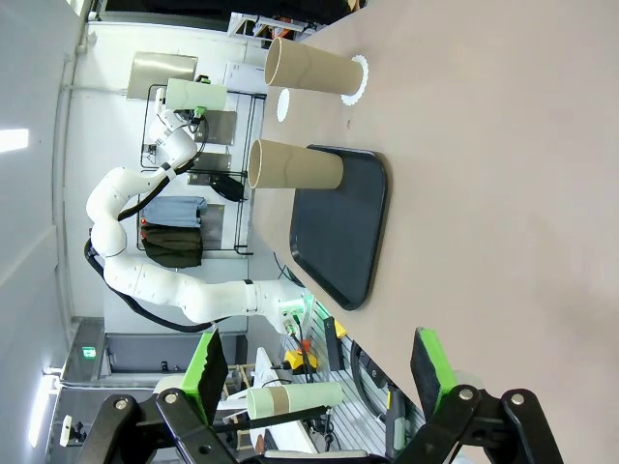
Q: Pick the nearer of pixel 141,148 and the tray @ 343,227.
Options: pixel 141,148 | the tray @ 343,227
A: the tray @ 343,227
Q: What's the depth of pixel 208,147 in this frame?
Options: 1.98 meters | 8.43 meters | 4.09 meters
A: 4.09 meters
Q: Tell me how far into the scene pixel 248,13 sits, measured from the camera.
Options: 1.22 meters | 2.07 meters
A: 2.07 meters
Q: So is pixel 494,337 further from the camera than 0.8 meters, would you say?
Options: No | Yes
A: No
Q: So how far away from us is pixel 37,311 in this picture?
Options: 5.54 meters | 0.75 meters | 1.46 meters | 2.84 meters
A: 2.84 meters
